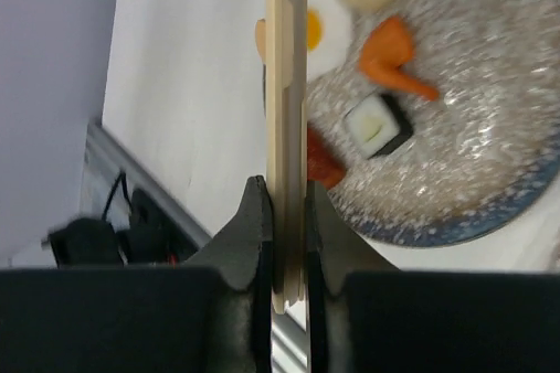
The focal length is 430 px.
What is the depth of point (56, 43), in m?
0.702
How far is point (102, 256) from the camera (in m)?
0.510
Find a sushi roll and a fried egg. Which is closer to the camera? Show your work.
Sushi roll: pixel (377, 125), depth ≈ 32.7 cm
Fried egg: pixel (330, 29), depth ≈ 36.7 cm
Compare the depths: 32.7 < 36.7
Answer: sushi roll
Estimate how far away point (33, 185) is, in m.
0.786
